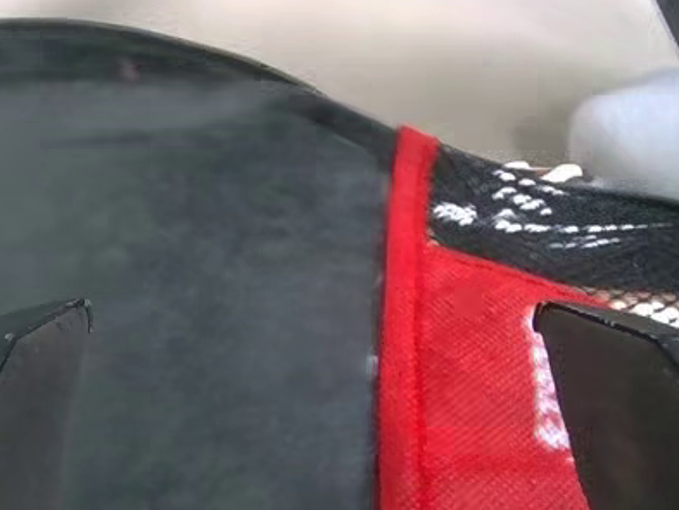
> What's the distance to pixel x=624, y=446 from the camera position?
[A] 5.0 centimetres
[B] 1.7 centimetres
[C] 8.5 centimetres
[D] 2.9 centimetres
[C]
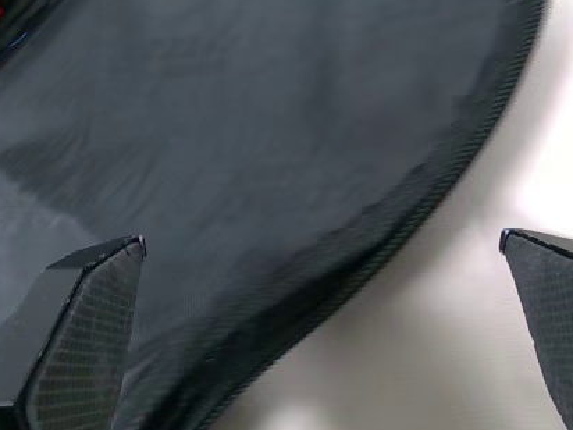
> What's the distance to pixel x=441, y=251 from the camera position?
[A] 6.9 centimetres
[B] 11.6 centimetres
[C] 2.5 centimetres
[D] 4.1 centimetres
[B]
